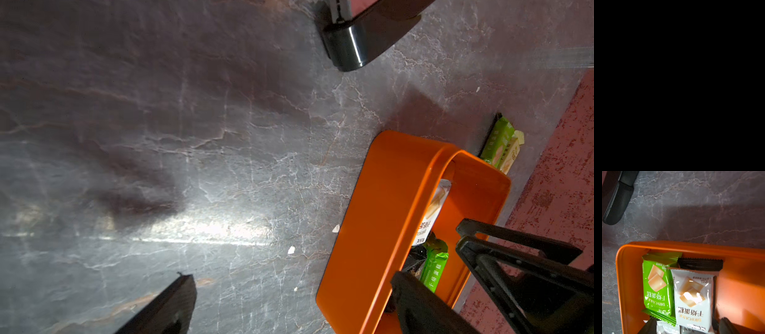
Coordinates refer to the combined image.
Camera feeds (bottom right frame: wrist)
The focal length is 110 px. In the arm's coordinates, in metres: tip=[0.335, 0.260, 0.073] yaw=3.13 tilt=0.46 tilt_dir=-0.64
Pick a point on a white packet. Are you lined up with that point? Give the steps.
White packet: pixel (693, 296)
Where the gripper would land: (696, 307)
Error right in the picture: about -0.004 m
Error up in the picture: about 0.012 m
Picture right, in the arm's axes = (cos(yaw), sin(yaw)) = (cos(3.13), sin(3.13)) = (-1.000, 0.012)
Picture up, in the arm's axes = (-sin(yaw), cos(yaw)) = (-0.012, -1.000)
Move = error right * picture right + error up * picture up = -0.004 * (-1.000, 0.012) + 0.012 * (-0.012, -1.000) = (0.004, -0.012) m
New position = tip + move = (0.335, 0.260) + (0.004, -0.012) = (0.339, 0.248) m
Distance to move = sqrt(0.004^2 + (-0.012)^2) = 0.013 m
Lined up (within 0.02 m)? 0.013 < 0.02, so yes
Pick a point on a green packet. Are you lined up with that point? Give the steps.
Green packet: pixel (657, 284)
Where the gripper would land: (696, 307)
Error right in the picture: about -0.051 m
Error up in the picture: about 0.018 m
Picture right, in the arm's axes = (cos(yaw), sin(yaw)) = (cos(3.13), sin(3.13)) = (-1.000, 0.012)
Picture up, in the arm's axes = (-sin(yaw), cos(yaw)) = (-0.012, -1.000)
Move = error right * picture right + error up * picture up = -0.051 * (-1.000, 0.012) + 0.018 * (-0.012, -1.000) = (0.051, -0.019) m
New position = tip + move = (0.335, 0.260) + (0.051, -0.019) = (0.386, 0.241) m
Distance to move = sqrt(0.051^2 + (-0.019)^2) = 0.054 m
Lined up (within 0.02 m)? 0.054 >= 0.02, so no
